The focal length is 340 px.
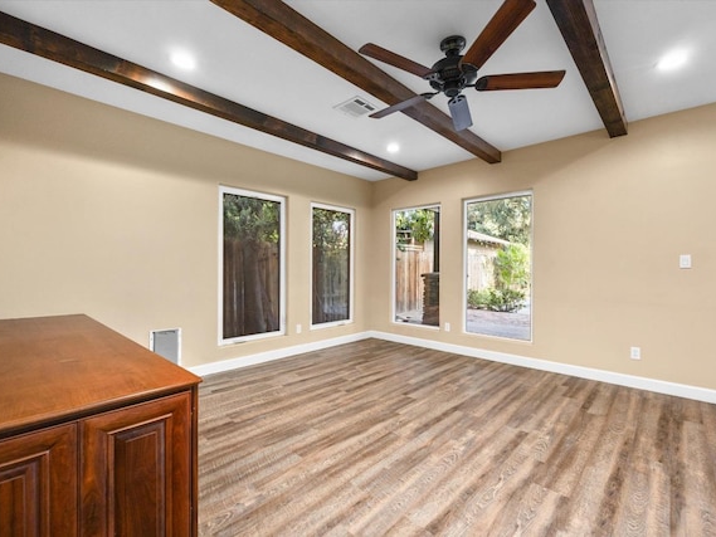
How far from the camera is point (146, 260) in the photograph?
11.0 feet

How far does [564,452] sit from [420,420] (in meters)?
0.97

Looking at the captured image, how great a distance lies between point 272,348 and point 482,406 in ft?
8.54

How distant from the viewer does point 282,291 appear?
14.9ft

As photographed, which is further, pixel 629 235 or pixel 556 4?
pixel 629 235

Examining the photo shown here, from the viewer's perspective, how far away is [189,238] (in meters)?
3.65

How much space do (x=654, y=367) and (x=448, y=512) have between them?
2.88 meters

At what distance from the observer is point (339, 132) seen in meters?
3.74

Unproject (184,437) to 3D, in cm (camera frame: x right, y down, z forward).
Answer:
(-57, 55, 113)

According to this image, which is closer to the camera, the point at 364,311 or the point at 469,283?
the point at 469,283

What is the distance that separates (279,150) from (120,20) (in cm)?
221

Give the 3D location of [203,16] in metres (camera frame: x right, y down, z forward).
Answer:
(-0.92, -1.50, 2.04)

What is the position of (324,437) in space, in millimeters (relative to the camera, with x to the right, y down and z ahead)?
(-235, 1182, 2392)

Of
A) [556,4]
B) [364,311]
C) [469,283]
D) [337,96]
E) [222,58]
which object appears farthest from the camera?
[364,311]

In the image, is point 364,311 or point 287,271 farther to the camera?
point 364,311

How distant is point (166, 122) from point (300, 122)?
1.34 metres

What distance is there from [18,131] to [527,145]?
4.88 meters

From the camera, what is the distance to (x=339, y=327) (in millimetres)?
5244

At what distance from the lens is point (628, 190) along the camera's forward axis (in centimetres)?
336

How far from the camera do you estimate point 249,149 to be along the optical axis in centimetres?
413

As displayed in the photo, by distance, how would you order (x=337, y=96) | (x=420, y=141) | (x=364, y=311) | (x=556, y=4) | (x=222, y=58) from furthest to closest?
1. (x=364, y=311)
2. (x=420, y=141)
3. (x=337, y=96)
4. (x=222, y=58)
5. (x=556, y=4)

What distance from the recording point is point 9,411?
896 mm

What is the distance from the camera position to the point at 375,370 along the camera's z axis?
3.90m
